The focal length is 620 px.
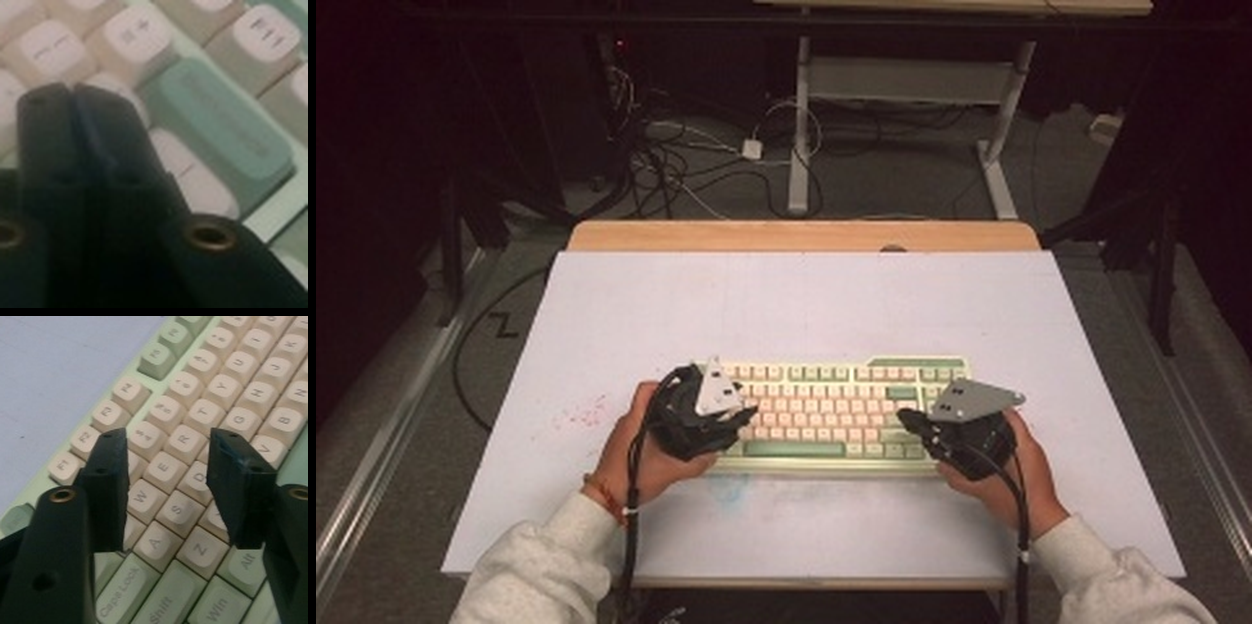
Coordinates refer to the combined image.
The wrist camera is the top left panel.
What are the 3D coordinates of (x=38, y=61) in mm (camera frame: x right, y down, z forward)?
(-27, -21, 141)

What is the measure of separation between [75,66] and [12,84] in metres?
0.016

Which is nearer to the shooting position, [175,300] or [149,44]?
[175,300]

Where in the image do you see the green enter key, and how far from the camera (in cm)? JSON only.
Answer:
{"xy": [215, 126], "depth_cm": 14.5}

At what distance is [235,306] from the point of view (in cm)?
6.4

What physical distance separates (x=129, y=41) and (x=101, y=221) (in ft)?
0.262

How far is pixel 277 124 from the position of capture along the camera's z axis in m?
0.159

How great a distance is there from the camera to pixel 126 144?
0.283ft

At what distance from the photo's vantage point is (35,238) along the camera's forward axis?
7.0 cm

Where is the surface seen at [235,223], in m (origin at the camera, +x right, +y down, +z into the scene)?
(0.009, 0.008, 0.078)

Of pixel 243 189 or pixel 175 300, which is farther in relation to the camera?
pixel 243 189

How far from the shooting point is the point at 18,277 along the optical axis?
0.064m

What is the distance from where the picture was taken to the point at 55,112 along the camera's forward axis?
3.60 inches

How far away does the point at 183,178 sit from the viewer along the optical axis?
137 millimetres

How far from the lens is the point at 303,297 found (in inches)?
2.65
